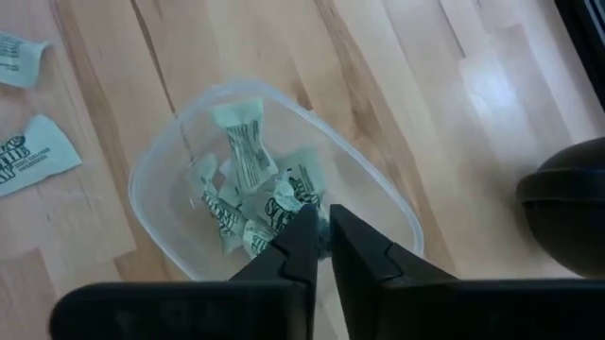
**Say which is nearer to the lens: the spot at pixel (423, 101) or the spot at pixel (53, 49).**
The spot at pixel (53, 49).

**In terms of depth, which comes first from the camera: the spot at pixel (412, 183) or the spot at pixel (115, 87)?**
The spot at pixel (115, 87).

**Report the depth value at the dark green cup at pixel (567, 202). Answer in centimetres.**
Around 18.5 centimeters.

**what is the distance from camera to the spot at pixel (544, 256) minus the distance to the spot at pixel (43, 161)
Answer in centimetres.**
Around 8.0 centimeters.

**What's the distance from my viewpoint to the spot at pixel (15, 59), in centimetres?**
Around 16.6 centimeters.

**Taking depth into account, what's the distance between the spot at pixel (412, 183) and the dark green cup at pixel (567, 202), in centimetres?**
Around 9.0 centimeters.

**How far do you reckon the spot at pixel (43, 161) is from the spot at pixel (544, 256), in centimetres?**
Around 34.7 centimeters.

**Work out how far the spot at pixel (53, 49) is from the spot at pixel (115, 87). Answer in centimetres.**
Around 3.9 centimeters.

